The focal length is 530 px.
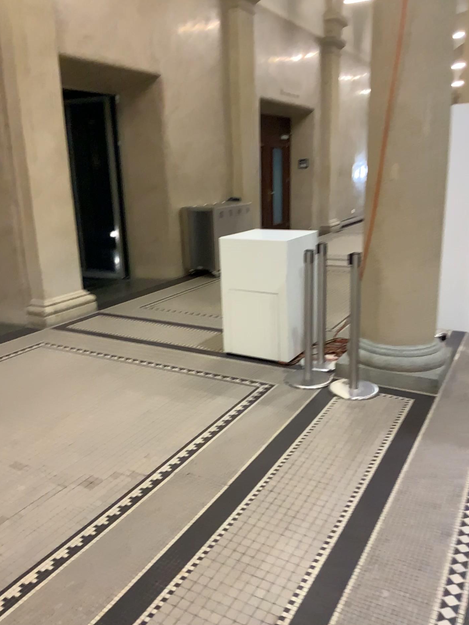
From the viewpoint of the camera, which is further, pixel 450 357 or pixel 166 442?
pixel 450 357

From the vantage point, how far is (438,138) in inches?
133

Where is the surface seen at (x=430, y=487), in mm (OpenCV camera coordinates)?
(930, 831, 2529)

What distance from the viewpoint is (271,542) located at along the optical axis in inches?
86.7

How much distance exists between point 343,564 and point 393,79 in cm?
282

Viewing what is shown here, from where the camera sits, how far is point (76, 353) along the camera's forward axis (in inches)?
177

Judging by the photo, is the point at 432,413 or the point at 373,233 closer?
the point at 432,413

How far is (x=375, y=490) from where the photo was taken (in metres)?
2.53

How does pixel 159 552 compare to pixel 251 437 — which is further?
pixel 251 437

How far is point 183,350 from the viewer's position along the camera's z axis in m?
4.50

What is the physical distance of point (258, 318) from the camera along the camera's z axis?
4.22m

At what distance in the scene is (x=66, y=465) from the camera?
2812mm

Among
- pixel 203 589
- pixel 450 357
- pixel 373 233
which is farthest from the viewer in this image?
pixel 450 357

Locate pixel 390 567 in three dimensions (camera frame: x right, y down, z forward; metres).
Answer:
(0.60, 0.98, 2.05)

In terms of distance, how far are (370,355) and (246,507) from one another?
67.0 inches

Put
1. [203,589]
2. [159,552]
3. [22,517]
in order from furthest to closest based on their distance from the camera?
[22,517] > [159,552] > [203,589]

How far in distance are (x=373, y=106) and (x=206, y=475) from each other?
263 centimetres

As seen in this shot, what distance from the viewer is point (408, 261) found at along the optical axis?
11.7 ft

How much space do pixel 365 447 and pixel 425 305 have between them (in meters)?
1.25

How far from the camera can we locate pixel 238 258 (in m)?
4.23

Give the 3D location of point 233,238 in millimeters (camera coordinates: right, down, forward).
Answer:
(-6, -588, 4210)

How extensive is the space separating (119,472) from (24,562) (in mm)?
681

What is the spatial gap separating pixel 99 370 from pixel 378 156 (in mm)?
2564
